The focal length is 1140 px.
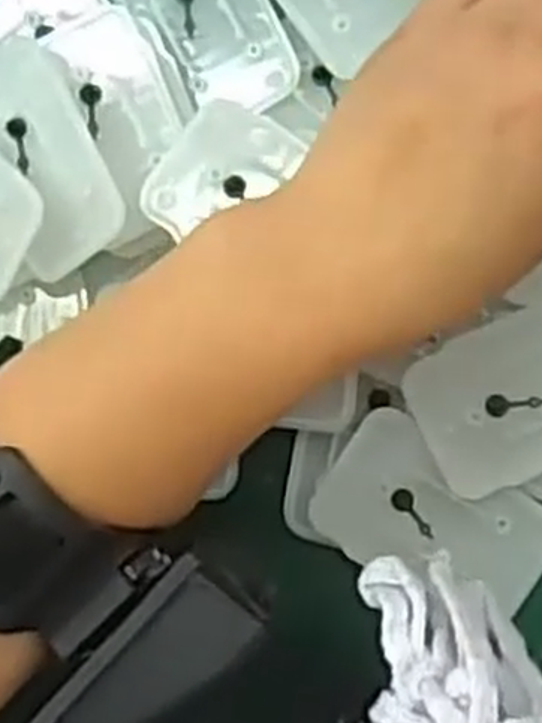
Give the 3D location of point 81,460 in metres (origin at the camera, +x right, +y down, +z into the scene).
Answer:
(-0.045, 0.023, 0.278)

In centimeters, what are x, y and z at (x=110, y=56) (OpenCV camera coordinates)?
(-5.0, -9.5, 34.6)

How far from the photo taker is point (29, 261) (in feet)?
1.16

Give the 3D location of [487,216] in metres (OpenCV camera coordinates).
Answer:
(0.052, -0.035, 0.266)

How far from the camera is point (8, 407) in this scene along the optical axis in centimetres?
28.6

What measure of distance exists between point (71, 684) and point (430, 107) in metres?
0.17

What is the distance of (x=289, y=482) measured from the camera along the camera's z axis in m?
0.36

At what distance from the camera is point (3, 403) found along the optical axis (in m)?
0.29

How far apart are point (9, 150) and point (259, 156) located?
0.08 meters

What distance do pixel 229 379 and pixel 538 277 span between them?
0.11 m

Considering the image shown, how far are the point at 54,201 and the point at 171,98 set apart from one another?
0.155ft

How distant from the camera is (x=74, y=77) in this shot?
343mm

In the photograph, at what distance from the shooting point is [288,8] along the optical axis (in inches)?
13.46

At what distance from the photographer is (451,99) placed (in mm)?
268

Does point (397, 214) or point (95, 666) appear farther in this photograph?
point (95, 666)

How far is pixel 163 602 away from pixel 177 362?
6.0 cm

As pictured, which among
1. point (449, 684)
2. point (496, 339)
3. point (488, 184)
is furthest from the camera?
point (496, 339)

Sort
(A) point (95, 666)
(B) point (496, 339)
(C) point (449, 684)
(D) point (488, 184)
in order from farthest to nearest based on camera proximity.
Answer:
(B) point (496, 339)
(A) point (95, 666)
(D) point (488, 184)
(C) point (449, 684)

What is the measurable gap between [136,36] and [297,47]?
50 millimetres

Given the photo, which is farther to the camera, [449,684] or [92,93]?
[92,93]

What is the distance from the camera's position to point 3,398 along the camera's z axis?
0.29 metres

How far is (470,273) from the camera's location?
0.888ft

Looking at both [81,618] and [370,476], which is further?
[370,476]
